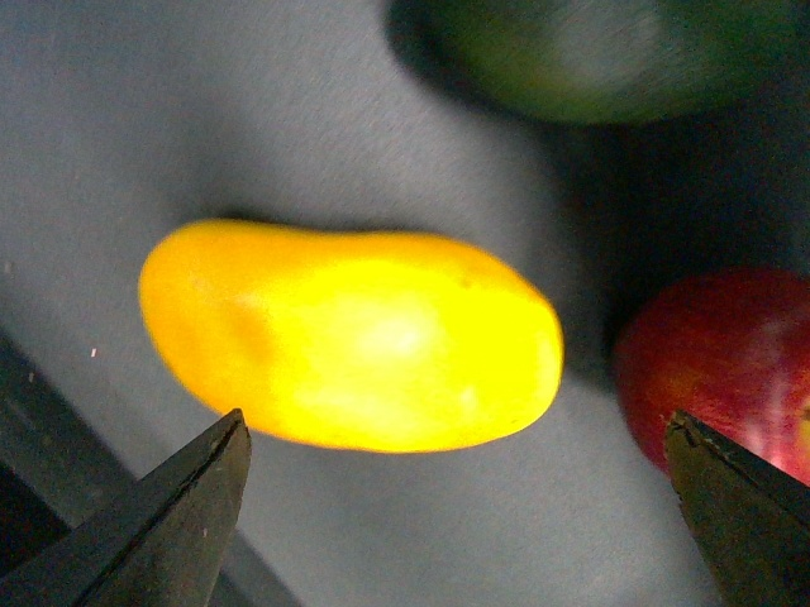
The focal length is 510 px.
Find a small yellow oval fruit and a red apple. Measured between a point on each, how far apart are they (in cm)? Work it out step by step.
Small yellow oval fruit: pixel (395, 342), depth ≈ 12.2 cm
Red apple: pixel (715, 350), depth ≈ 14.1 cm
Difference across the image ≈ 9.0 cm
Depth difference = 14.1 - 12.2 = 1.9 cm
Total distance = √(difference across the image² + depth difference²) = √(9.0² + 1.9²) = 9.2 cm
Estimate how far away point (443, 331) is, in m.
0.125
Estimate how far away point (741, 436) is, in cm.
13.4
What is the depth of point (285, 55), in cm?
14.4
